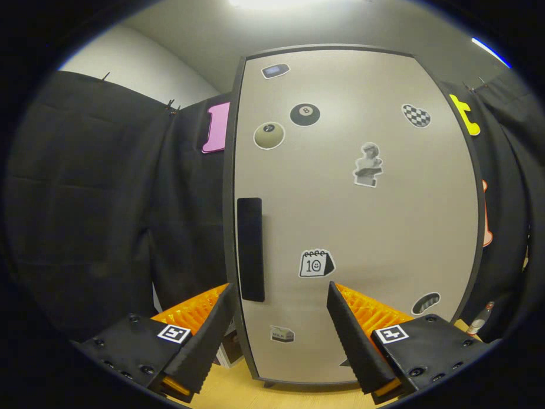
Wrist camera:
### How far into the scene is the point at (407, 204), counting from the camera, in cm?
19.4

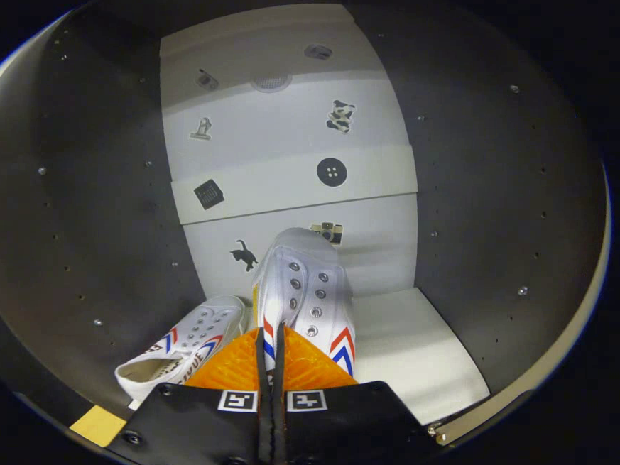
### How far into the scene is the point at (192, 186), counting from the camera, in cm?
28.5

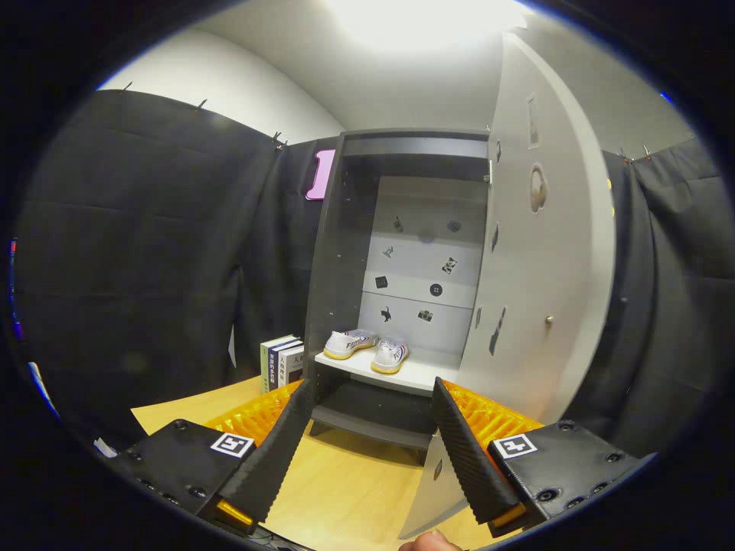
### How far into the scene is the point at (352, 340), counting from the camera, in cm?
58.9

